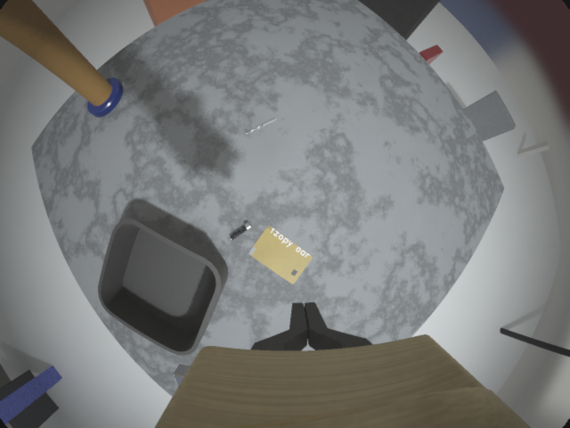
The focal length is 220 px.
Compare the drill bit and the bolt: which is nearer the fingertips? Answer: bolt
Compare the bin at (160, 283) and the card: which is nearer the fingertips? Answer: card
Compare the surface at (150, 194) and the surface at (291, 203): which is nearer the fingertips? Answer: surface at (291, 203)
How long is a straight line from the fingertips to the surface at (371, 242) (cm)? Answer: 28.2
